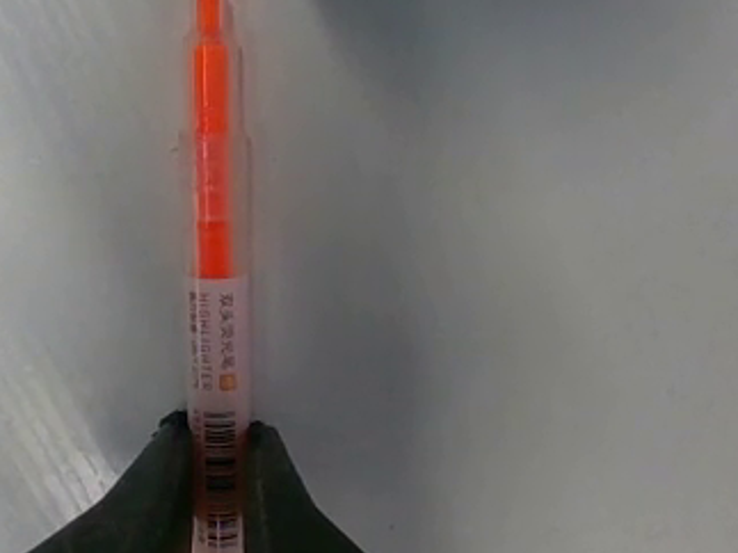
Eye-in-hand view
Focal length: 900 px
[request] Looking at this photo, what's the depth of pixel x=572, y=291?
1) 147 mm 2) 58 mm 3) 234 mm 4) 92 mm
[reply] 1
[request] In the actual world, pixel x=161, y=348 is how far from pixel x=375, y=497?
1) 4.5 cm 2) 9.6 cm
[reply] 1
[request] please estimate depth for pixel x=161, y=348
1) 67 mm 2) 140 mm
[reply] 2
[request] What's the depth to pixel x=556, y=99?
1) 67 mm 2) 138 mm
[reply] 2
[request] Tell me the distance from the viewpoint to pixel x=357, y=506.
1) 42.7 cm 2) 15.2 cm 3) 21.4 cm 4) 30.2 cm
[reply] 2
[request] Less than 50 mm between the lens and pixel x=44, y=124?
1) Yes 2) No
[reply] 2
